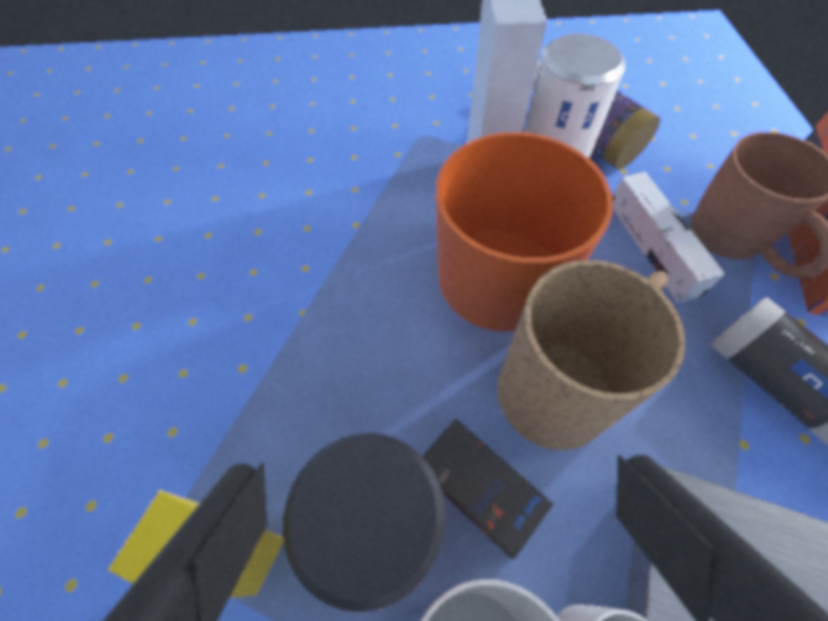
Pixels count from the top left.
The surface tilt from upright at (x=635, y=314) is 0°.
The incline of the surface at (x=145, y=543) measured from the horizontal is 0°.
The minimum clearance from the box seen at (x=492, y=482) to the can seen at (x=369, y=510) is 8 mm.
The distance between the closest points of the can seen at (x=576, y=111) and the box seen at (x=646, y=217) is 37 mm.
